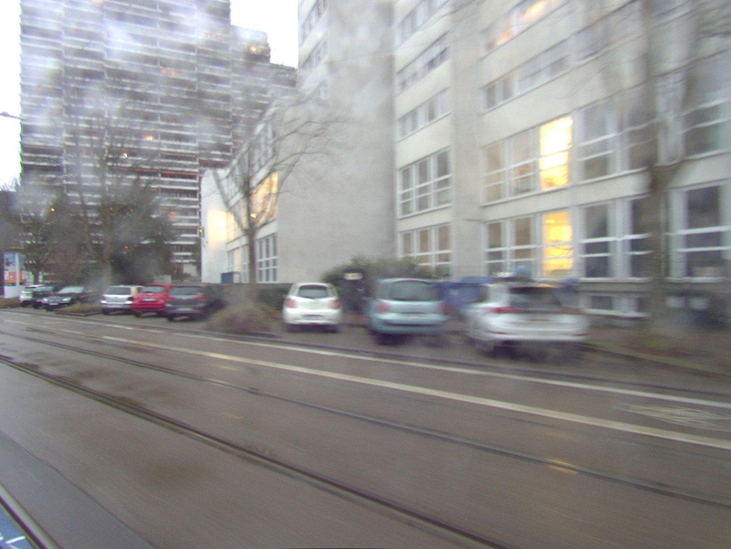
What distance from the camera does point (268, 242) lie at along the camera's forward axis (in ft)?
103

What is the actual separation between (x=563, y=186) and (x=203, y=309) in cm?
1522

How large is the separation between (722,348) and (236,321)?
11457 mm

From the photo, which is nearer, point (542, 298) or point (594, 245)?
point (542, 298)

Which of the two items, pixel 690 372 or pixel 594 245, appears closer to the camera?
pixel 690 372

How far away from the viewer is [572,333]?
824 centimetres

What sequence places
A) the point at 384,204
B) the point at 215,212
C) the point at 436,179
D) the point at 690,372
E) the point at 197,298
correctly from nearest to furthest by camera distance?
the point at 690,372 < the point at 197,298 < the point at 436,179 < the point at 384,204 < the point at 215,212

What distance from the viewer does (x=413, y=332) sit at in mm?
10279

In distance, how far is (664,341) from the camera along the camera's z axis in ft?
29.5

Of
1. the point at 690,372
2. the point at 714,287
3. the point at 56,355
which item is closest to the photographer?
the point at 690,372

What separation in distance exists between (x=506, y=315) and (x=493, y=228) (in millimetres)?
15920

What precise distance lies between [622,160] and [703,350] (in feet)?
32.6

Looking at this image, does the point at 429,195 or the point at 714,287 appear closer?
the point at 714,287

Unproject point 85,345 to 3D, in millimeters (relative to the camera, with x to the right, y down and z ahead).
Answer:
(-7017, 1726, 11045)

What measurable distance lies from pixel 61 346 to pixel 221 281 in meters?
24.0

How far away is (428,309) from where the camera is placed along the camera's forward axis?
34.1 feet

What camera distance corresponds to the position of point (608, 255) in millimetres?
17342

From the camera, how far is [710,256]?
14.3 meters

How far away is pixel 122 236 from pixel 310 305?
77.5 ft

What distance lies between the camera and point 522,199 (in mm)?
20940

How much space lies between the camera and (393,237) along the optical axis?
2931 cm

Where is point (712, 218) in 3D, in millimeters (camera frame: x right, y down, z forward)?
(11827, -1845, 16305)

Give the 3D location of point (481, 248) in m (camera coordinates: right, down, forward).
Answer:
(5.78, -1.29, 23.27)
